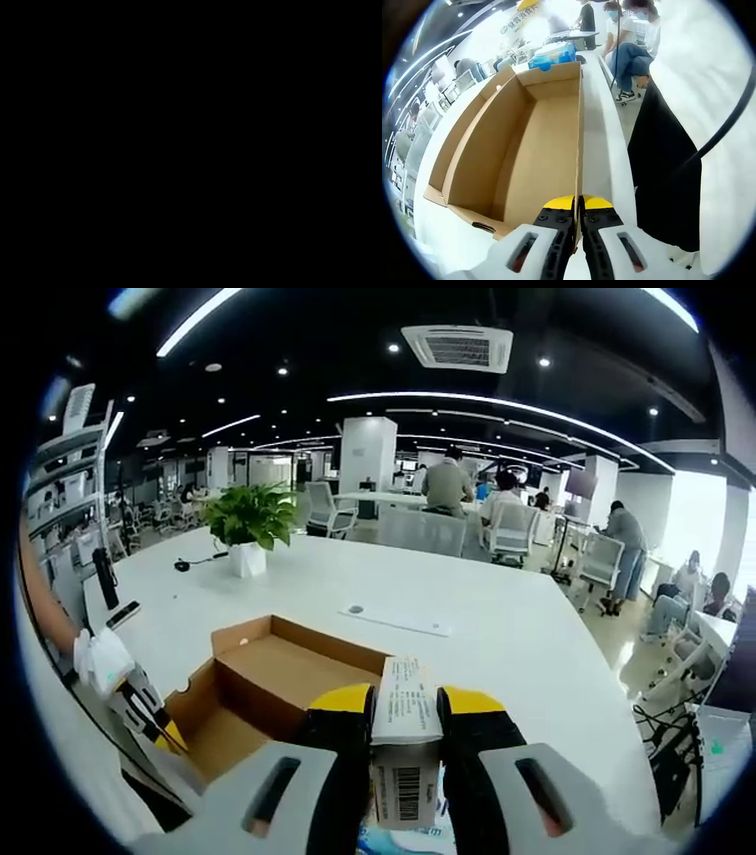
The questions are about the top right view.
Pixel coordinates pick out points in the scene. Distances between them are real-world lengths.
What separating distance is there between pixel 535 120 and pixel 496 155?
114 millimetres

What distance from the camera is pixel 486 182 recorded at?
15.3 centimetres

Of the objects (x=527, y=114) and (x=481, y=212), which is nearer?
(x=481, y=212)

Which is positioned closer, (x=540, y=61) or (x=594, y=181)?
(x=594, y=181)

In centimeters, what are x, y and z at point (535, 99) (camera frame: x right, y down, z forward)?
(-10.3, -11.3, 29.6)

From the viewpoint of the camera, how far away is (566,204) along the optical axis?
0.085m

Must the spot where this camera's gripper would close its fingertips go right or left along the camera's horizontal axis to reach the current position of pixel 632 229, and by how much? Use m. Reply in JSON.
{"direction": "right", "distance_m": 0.035}

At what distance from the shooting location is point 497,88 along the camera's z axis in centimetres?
26.5

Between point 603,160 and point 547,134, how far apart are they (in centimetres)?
11.2

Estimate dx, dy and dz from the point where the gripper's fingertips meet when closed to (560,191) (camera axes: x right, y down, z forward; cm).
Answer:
(-1.8, 1.8, 4.1)

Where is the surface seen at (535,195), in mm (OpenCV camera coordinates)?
(-58, 77, 165)

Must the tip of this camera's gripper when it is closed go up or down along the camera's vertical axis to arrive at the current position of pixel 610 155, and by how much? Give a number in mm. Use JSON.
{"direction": "up", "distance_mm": 30}

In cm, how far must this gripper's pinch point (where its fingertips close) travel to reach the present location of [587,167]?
6.7

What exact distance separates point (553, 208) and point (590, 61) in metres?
0.547

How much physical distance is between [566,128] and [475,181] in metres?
0.183

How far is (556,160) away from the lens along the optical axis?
195 millimetres

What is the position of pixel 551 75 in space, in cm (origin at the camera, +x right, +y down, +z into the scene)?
(-5.2, -15.0, 24.3)

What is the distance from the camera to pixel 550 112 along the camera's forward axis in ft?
0.862

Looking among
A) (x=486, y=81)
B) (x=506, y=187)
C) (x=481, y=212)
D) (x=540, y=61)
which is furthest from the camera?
(x=486, y=81)

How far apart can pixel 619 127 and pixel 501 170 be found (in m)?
0.230

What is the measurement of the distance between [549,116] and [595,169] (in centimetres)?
14.6

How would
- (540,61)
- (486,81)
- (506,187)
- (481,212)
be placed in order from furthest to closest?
(486,81)
(540,61)
(506,187)
(481,212)

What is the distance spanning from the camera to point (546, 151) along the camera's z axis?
0.207m

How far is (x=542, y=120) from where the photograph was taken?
25.1 cm

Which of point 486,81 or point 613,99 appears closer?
point 613,99

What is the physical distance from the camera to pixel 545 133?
0.754 ft

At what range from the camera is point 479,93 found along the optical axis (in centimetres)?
26.5
